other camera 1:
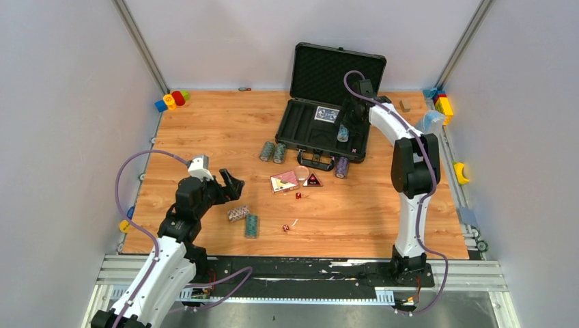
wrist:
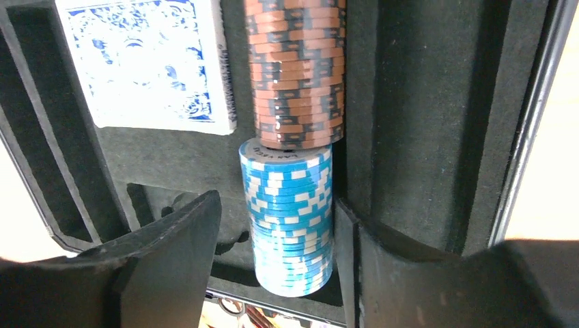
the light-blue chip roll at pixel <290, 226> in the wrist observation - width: 37 mm.
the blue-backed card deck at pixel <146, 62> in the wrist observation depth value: 138 mm.
